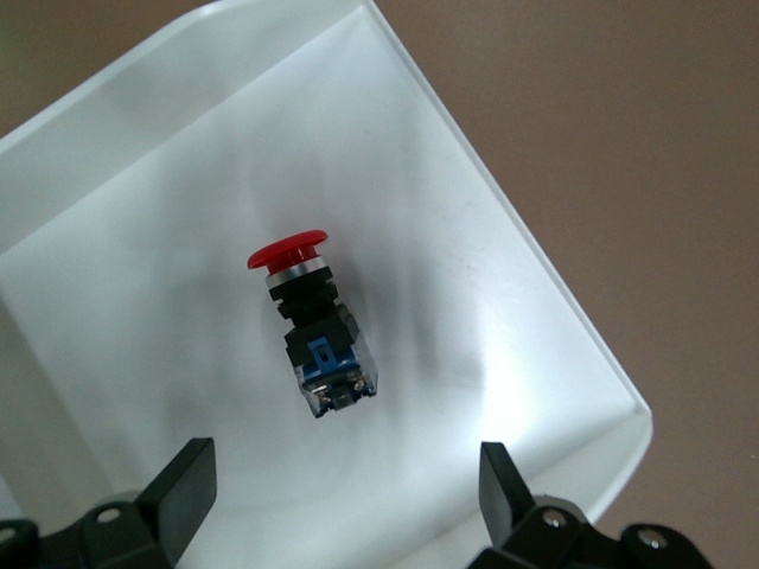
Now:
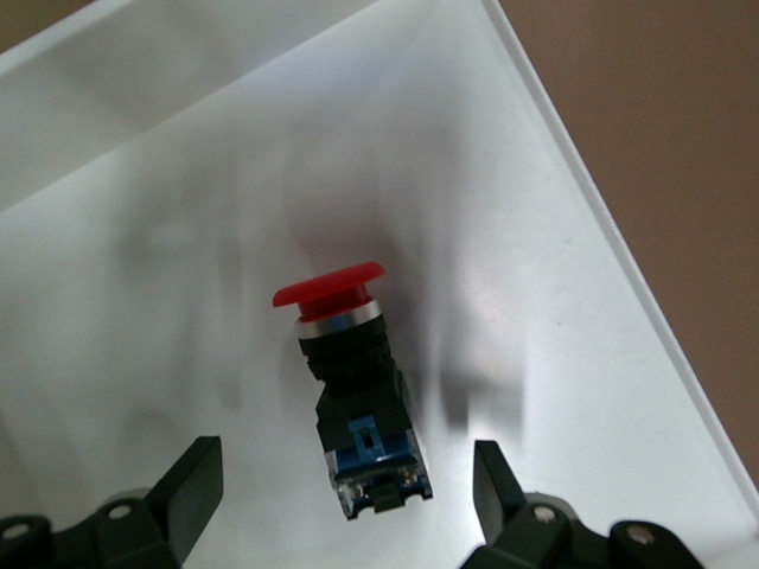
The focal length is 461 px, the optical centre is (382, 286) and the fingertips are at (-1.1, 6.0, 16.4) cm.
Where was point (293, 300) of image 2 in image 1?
[261, 261]
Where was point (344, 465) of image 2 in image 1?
[308, 376]
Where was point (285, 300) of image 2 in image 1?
[255, 261]
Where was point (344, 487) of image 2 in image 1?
[310, 393]
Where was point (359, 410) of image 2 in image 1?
[315, 334]
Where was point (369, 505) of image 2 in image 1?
[332, 407]
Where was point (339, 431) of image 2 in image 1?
[302, 351]
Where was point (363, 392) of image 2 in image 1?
[317, 322]
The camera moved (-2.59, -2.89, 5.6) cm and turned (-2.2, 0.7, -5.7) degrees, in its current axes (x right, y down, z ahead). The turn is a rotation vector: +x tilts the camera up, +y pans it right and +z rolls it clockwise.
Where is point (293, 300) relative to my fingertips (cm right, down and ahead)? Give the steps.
Match in image 1: (261, 261)
Lens distortion: small
Corrected for the turn = (261, 261) rotated by (2.2, -0.7, 5.7) degrees = (259, 231)
Shift in y = 231 − 300 = -69 px
Pixels from centre = 231 − 286 = -55 px
Depth = (focal length × move down − pixels from centre × move ahead) / shift = (461 × (-2.89) − (-55) × 5.6) / (-69) = (-1332.29 − (-308)) / (-69) = -1024.29 / (-69) = 14.8 cm
Right of the camera = (x − centre x) × depth / focal length = (293 − 382) × 14.8 / 461 = -2.9 cm
Down from the camera = (y − centre y) × depth / focal length = (300 − 286) × 14.8 / 461 = 0.4 cm
Offset = (right, down, depth) − fingertips = (-2.9, 0.4, 14.8) − (-1.1, 6.0, 16.4) = (-1.8, -5.6, -1.6) cm
Would the fingertips close on that exact spot? no
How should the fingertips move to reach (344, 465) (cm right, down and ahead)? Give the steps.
Match in image 1: (308, 376)
Lens distortion: small
Corrected for the turn = (308, 376) rotated by (2.2, -0.7, 5.7) degrees = (295, 350)
Shift in y = 350 − 465 = -115 px
Pixels from centre = 350 − 286 = 64 px
Depth = (focal length × move down − pixels from centre × move ahead) / shift = (461 × (-2.89) − 64 × 5.6) / (-115) = (-1332.29 − 358.4) / (-115) = -1690.69 / (-115) = 14.7 cm
Right of the camera = (x − centre x) × depth / focal length = (344 − 382) × 14.7 / 461 = -1.2 cm
Down from the camera = (y − centre y) × depth / focal length = (465 − 286) × 14.7 / 461 = 5.7 cm
Offset = (right, down, depth) − fingertips = (-1.2, 5.7, 14.7) − (-1.1, 6.0, 16.4) = (-0.1, -0.3, -1.7) cm
Would the fingertips close on that exact spot? yes
